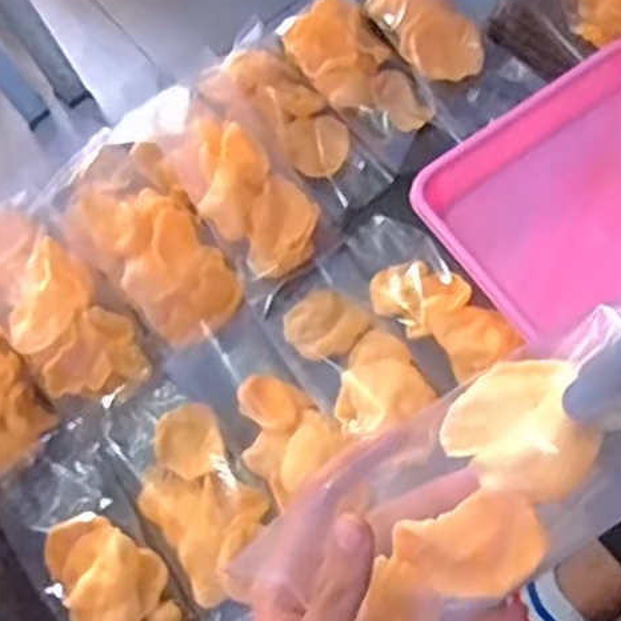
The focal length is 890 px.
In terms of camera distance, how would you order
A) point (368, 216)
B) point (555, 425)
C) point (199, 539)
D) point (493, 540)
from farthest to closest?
1. point (368, 216)
2. point (199, 539)
3. point (493, 540)
4. point (555, 425)

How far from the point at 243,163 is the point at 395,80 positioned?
0.163 m

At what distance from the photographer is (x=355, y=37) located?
0.737 meters

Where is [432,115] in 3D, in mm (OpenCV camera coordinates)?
(98, -157, 711)

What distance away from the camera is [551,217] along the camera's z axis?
67.0 cm

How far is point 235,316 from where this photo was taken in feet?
2.226

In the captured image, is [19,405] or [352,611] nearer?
[352,611]

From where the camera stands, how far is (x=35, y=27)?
1213mm

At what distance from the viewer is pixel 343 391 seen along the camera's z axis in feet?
2.126

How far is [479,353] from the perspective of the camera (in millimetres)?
636

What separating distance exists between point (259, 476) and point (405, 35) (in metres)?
0.383

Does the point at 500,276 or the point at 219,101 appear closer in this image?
the point at 500,276

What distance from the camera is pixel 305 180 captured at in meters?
0.729

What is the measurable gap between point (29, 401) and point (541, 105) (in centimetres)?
44.2

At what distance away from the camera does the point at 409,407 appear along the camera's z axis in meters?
0.624

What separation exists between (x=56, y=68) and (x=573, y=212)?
899 millimetres

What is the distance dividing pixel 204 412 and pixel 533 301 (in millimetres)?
259

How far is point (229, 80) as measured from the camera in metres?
0.744

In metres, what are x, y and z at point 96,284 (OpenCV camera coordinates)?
(-0.166, -0.020, 0.703)

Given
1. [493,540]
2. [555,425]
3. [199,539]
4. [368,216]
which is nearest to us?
[555,425]

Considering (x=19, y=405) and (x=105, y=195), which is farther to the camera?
(x=105, y=195)

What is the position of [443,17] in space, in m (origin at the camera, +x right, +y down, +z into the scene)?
(0.111, -0.245, 0.740)

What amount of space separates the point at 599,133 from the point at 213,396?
0.356 metres
